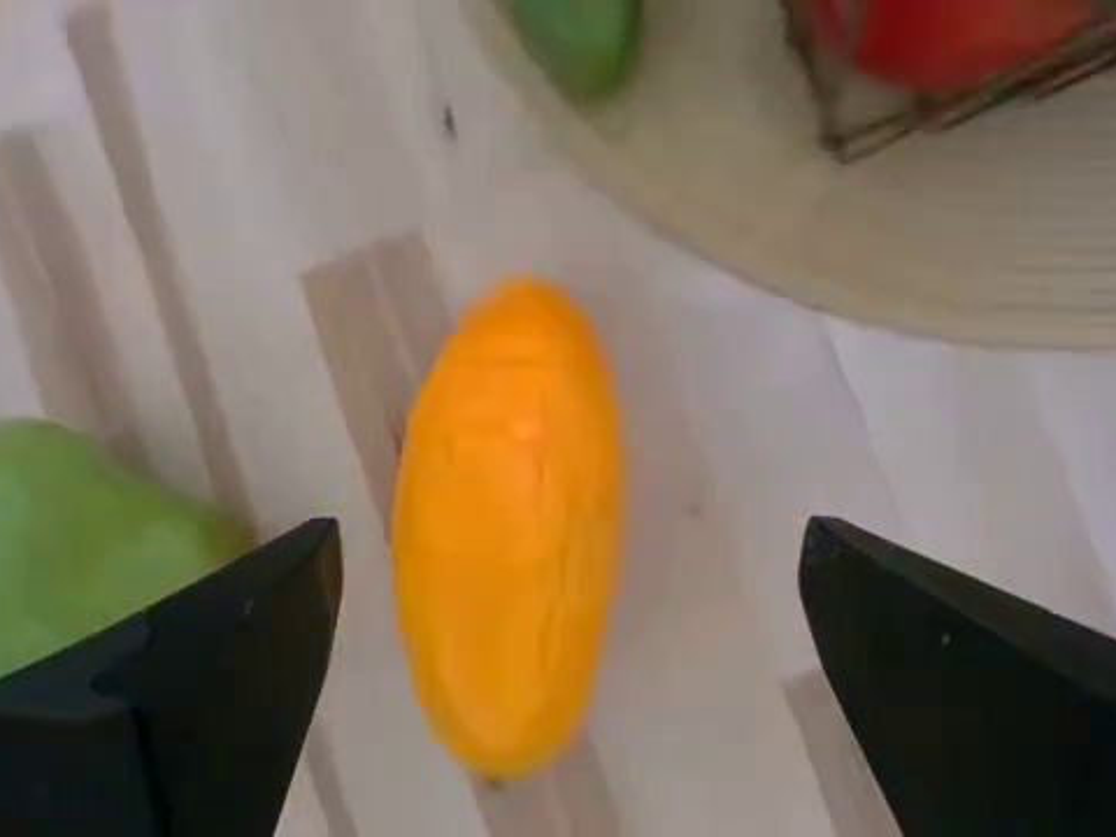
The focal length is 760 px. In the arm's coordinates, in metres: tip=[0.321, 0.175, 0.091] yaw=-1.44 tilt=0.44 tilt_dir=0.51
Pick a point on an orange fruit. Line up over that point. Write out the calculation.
Orange fruit: at (508, 517)
Where the gripper would land: (597, 523)
Gap right in the picture ≈ -0.018 m
Gap up in the picture ≈ 0.001 m
Picture right, in the arm's axes = (cos(yaw), sin(yaw)) = (cos(-1.44), sin(-1.44)) = (0.130, -0.991)
Picture up, in the arm's axes = (-sin(yaw), cos(yaw)) = (0.991, 0.130)
Move = gap right × picture right + gap up × picture up = -0.018 × (0.130, -0.991) + 0.001 × (0.991, 0.130) = (-0.001, 0.018) m
Goal = tip + move = (0.321, 0.175) + (-0.001, 0.018) = (0.320, 0.193) m
Distance to move = √((-0.001)² + 0.018²) = 0.018 m
Already lined up (within 0.02 m)? 0.018 < 0.02, so yes
